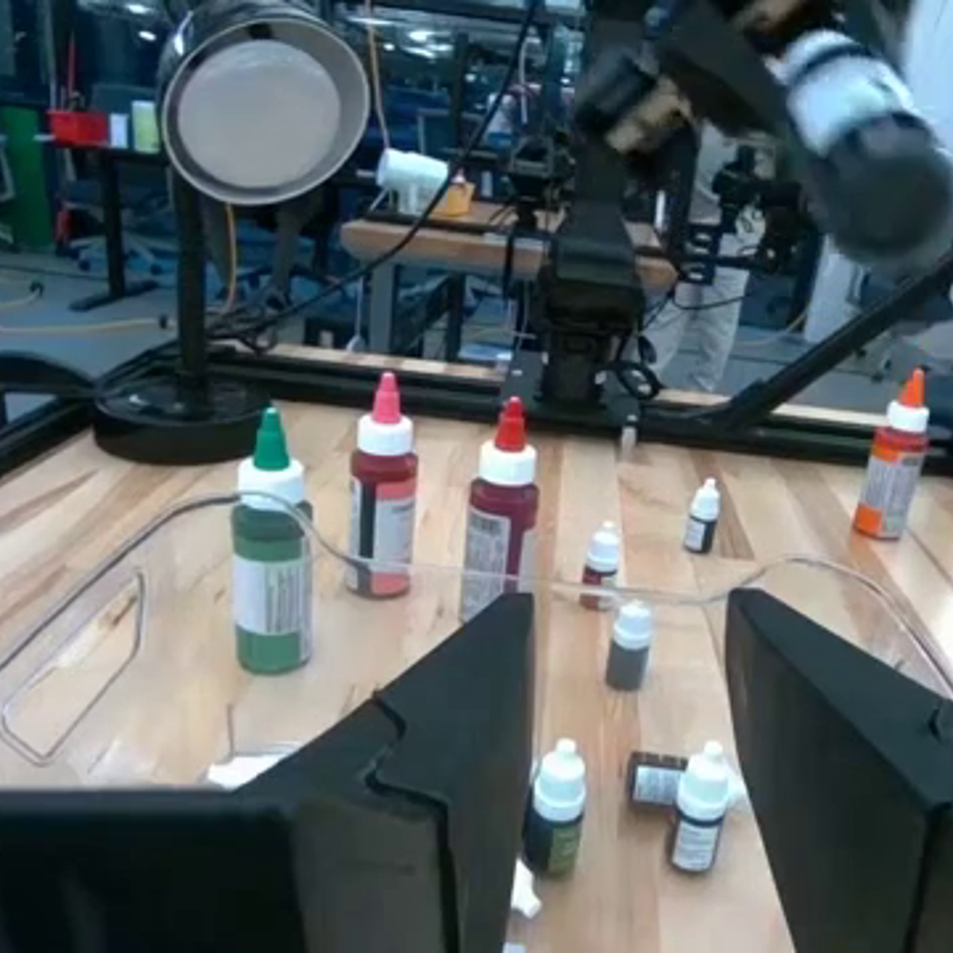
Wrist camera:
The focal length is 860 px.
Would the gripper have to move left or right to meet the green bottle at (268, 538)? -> left
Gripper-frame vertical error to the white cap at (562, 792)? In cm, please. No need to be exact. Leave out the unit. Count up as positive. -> -15
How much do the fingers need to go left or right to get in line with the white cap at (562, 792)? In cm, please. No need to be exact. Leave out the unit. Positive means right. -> -1
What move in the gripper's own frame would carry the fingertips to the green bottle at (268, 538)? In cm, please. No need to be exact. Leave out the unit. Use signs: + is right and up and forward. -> (-14, -9, 24)
